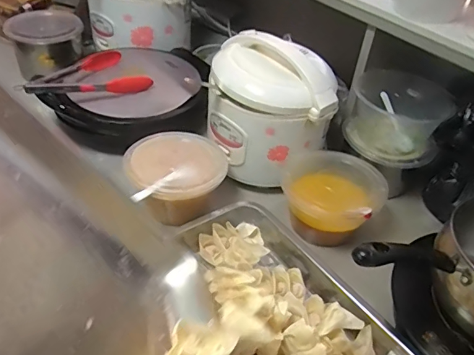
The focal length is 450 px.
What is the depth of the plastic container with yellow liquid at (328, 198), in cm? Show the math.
Edges: (282, 189), (388, 189)
Physical size: about 18.5 cm
Size in the image = 388 - 282 = 106 px
Distance = focal length * physical size / size in the image = 450 * 18.5 / 106 = 78.5 cm
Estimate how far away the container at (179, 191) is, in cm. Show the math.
Edges: (123, 167), (228, 167)
Physical size: about 18.7 cm
Size in the image = 228 - 123 = 105 px
Distance = focal length * physical size / size in the image = 450 * 18.7 / 105 = 80.1 cm
